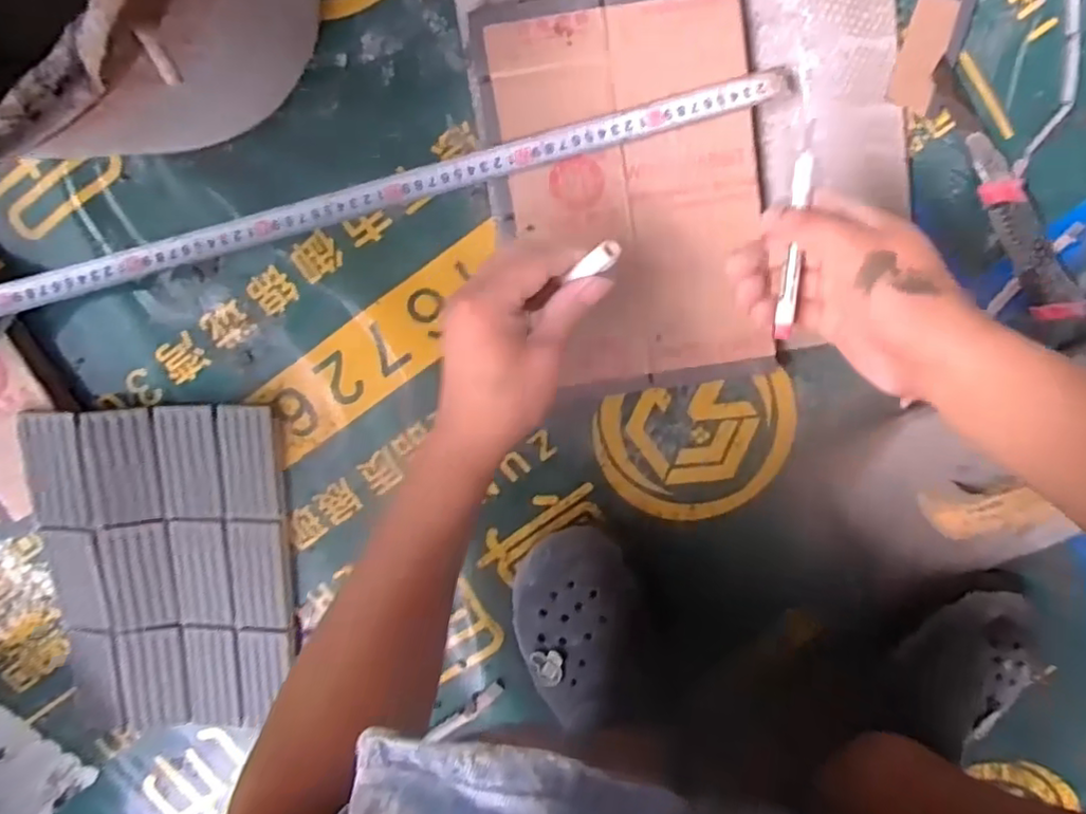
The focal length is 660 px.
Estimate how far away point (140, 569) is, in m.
0.555
